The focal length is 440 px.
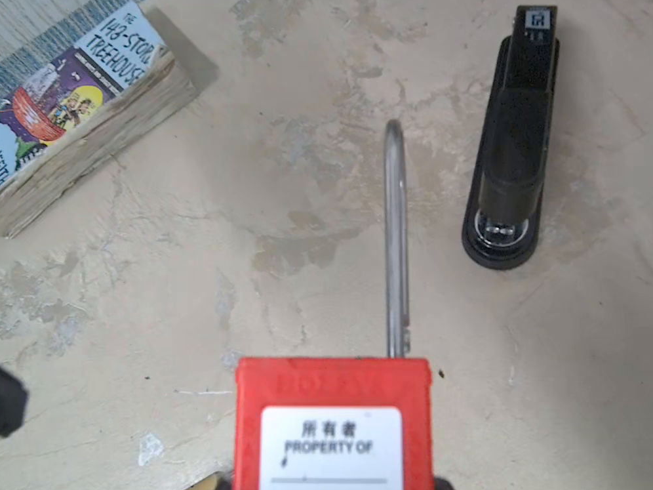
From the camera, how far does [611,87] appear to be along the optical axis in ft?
0.912

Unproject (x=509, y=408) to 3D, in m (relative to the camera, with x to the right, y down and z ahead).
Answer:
(0.094, 0.079, 0.223)

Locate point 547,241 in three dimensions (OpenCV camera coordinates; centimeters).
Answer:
(12.6, -0.1, 25.1)

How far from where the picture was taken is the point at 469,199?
26.6 cm

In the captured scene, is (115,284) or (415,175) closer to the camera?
(415,175)

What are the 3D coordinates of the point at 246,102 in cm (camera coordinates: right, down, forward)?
(-6.4, -10.6, 35.9)

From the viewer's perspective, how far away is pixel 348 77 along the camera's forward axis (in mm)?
339

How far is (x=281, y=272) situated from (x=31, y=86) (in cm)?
30.1

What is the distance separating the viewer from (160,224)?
13.11 inches

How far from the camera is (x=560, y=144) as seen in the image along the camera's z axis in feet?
0.893

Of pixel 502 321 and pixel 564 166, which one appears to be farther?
pixel 564 166

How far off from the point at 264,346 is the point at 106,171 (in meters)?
0.208

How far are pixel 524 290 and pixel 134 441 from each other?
24.7cm

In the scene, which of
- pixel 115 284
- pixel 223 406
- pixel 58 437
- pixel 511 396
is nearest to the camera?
pixel 511 396

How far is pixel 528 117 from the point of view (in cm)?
22.0

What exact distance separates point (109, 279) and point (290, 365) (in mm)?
283

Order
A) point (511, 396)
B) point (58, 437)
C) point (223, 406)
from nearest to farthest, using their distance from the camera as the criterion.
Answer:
1. point (511, 396)
2. point (223, 406)
3. point (58, 437)

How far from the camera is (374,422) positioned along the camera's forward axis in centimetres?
8.3

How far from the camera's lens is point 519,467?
212 mm

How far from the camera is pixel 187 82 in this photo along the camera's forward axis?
0.366m

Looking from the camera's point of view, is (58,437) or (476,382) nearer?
(476,382)

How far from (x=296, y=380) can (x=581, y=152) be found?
0.829 feet

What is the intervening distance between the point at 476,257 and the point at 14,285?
0.344 metres
